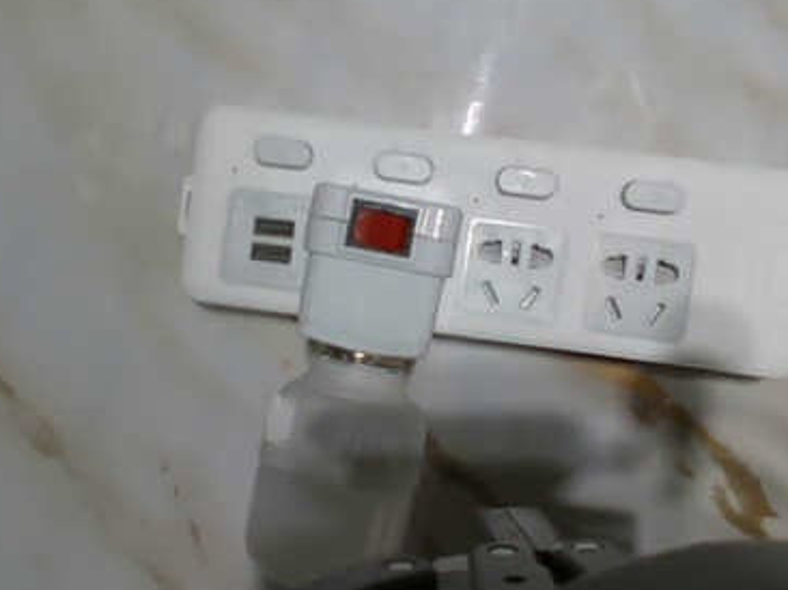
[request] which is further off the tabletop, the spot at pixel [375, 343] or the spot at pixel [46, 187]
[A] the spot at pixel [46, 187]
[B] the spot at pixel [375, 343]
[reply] [B] the spot at pixel [375, 343]
